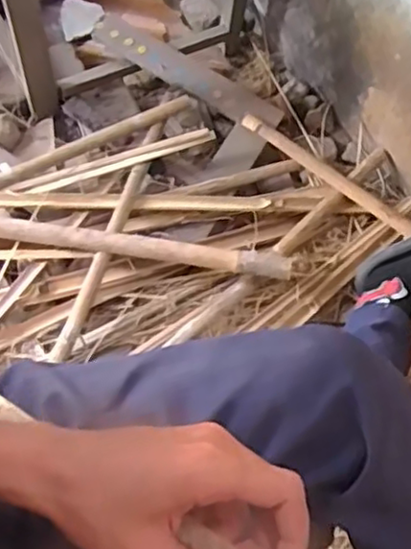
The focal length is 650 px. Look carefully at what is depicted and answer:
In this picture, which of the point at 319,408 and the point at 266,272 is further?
the point at 266,272

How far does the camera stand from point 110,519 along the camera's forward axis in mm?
362

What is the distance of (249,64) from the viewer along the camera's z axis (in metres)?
1.223

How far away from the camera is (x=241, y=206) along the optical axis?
106.8cm

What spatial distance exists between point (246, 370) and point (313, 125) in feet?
2.515

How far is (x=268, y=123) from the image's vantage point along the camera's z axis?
1.139m

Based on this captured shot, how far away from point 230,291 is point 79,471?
0.670m

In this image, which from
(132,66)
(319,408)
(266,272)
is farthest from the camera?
(132,66)

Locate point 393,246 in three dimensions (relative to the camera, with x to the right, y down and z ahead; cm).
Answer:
(30.3, -4.9, 103.5)

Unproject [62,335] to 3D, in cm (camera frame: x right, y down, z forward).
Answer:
(-20.5, 8.2, 97.7)

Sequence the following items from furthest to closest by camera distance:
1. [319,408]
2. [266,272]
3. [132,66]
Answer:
[132,66] → [266,272] → [319,408]

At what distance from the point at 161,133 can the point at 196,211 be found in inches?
6.15

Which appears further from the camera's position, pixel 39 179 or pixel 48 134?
pixel 48 134

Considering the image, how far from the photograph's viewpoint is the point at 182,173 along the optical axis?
1109 mm

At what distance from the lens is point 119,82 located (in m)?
1.171

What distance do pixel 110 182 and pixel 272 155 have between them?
0.282 m

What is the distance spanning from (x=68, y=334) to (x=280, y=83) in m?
0.647

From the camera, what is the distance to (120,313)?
1.029m

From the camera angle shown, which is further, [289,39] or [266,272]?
[289,39]

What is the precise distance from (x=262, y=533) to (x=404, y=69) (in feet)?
2.559

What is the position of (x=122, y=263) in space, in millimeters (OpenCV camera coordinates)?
(-129, -22, 1032)

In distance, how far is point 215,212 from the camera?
106.9cm

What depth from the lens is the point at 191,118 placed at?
118.6cm
